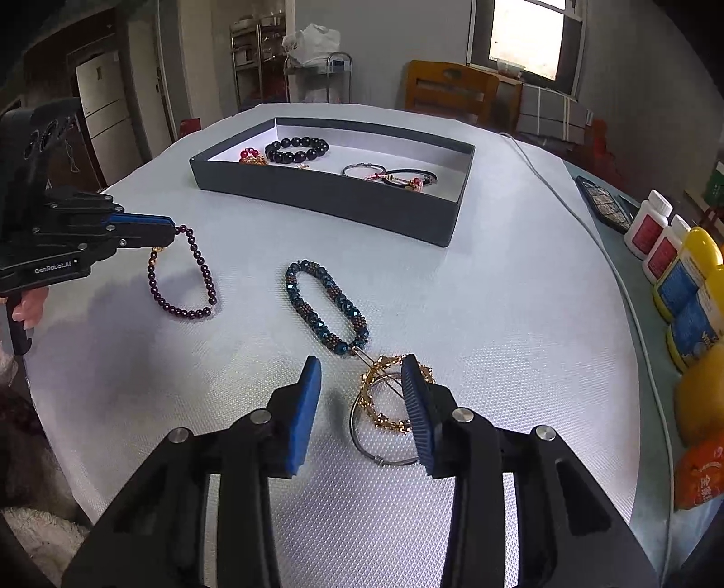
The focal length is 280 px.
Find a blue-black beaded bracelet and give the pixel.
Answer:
(326, 308)

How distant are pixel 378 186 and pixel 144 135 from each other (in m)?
3.516

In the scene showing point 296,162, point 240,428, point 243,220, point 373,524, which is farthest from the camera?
point 296,162

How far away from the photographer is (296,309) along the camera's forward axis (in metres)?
0.166

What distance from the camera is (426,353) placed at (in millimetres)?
151

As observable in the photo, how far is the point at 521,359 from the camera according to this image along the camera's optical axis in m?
0.146

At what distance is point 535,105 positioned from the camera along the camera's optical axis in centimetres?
72.6

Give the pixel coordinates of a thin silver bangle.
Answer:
(362, 438)

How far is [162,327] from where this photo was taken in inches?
6.14

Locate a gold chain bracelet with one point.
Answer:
(385, 402)

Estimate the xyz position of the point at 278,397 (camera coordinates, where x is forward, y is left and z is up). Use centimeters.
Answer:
(8.6, 2.7, -3.4)

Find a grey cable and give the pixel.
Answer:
(569,210)

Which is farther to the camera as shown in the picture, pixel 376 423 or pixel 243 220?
pixel 243 220

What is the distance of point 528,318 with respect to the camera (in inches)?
6.54

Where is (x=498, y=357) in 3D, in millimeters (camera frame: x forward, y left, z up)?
(148, -83, -36)

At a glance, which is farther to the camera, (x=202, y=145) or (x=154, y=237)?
(x=202, y=145)

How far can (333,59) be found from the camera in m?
0.906

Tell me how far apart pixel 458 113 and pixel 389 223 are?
3.710 feet

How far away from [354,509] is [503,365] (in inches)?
4.43

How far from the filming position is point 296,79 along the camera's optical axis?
3.770 ft

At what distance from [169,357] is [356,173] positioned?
0.254 meters
